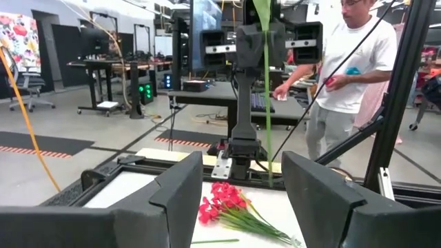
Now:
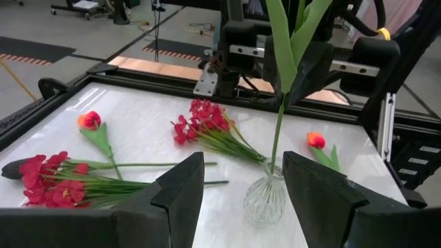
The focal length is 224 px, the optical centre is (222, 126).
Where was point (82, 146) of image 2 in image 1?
hidden
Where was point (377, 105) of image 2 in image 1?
[375, 178]
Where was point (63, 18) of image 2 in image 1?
[86, 116]
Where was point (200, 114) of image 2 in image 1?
[220, 195]
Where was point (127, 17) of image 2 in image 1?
[141, 112]
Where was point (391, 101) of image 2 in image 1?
[385, 175]
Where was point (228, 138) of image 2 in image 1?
[246, 215]
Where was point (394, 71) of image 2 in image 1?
[380, 149]
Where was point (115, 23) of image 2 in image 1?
[131, 117]
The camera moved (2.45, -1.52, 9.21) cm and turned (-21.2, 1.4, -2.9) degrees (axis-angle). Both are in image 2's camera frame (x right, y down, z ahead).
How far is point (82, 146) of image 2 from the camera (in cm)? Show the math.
In image 1: hidden, so can't triangulate
Depth by eye ≈ 41.9 cm
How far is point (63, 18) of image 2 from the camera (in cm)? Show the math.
In image 1: (86, 116)
Lens distortion: small
Without the rotation = (86, 116) rotated by (21.2, -1.4, 2.9) degrees = (67, 18)
Disparity in x = 67 - 63 = 4 px, too small to triangulate
Depth by eye ≈ 353.9 cm
